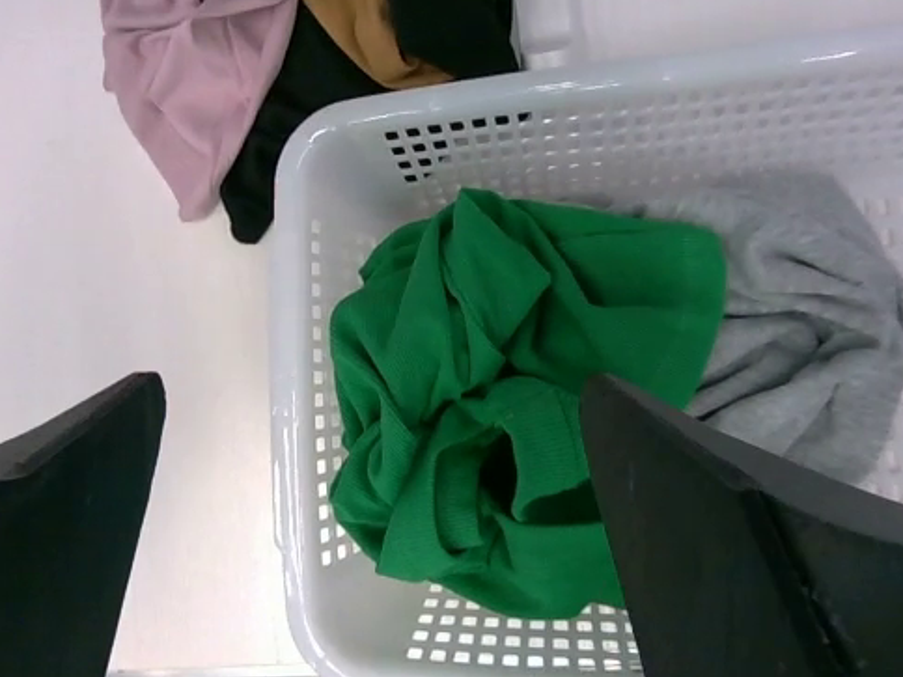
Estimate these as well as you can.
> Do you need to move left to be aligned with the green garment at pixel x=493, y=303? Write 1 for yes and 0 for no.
0
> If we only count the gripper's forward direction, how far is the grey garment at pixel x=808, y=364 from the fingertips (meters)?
0.094
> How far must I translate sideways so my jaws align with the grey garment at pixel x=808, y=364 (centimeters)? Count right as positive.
18.4
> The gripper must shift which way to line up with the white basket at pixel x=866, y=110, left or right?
right
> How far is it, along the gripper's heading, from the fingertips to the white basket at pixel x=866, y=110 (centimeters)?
18.7
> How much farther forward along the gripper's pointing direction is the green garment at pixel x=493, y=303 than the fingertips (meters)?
0.120
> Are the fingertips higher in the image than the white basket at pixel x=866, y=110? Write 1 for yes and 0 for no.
0
